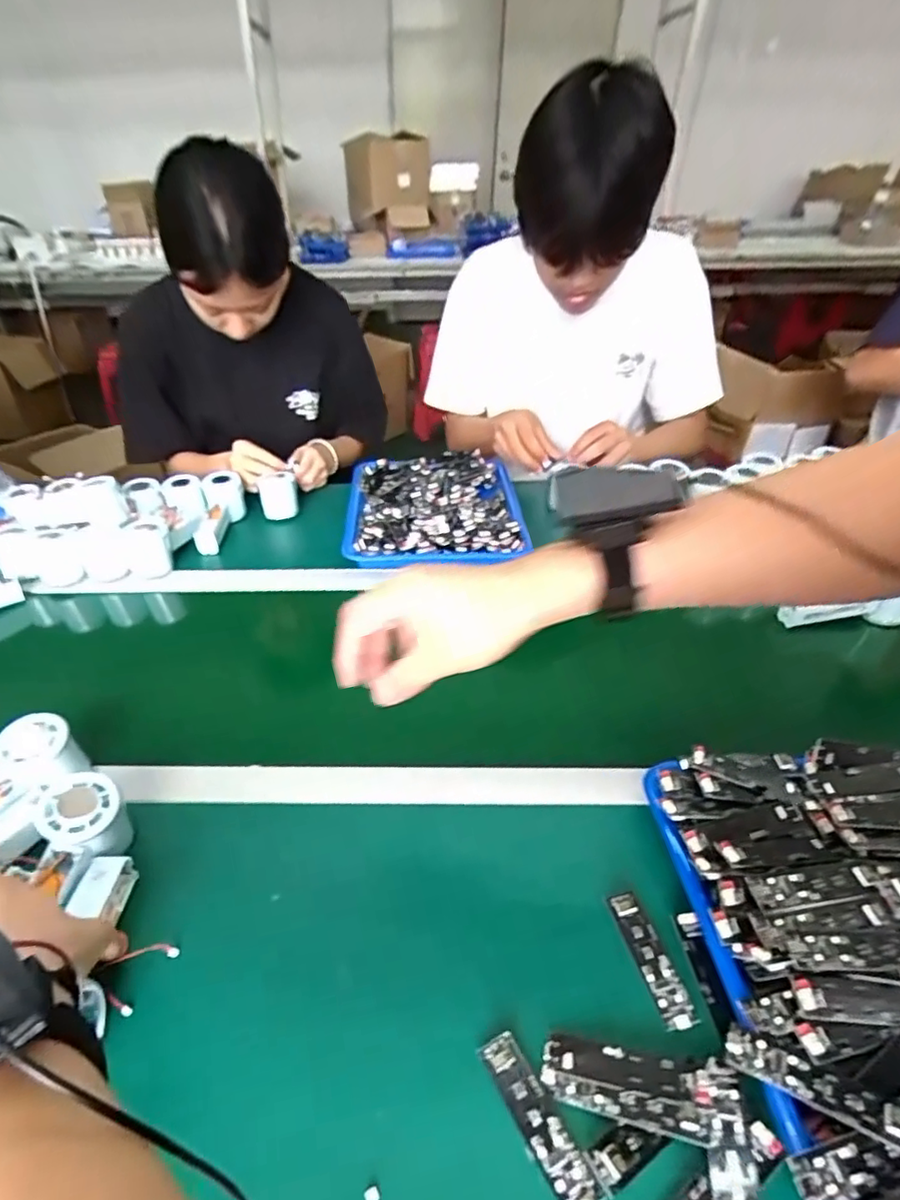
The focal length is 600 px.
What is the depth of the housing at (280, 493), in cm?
92.4
